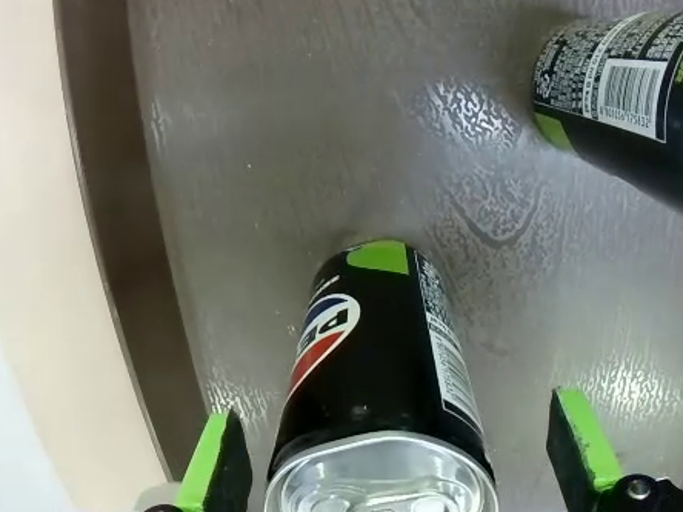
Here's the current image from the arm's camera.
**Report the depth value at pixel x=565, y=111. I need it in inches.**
6.0 in

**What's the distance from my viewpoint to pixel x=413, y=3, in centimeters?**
18.2 cm

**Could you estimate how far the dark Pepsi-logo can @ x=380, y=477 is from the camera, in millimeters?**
111 mm

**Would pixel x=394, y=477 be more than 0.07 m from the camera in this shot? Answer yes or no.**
Yes

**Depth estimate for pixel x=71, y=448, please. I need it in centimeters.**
27.0 cm

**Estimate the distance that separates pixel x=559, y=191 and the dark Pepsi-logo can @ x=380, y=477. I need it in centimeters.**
14.0 cm

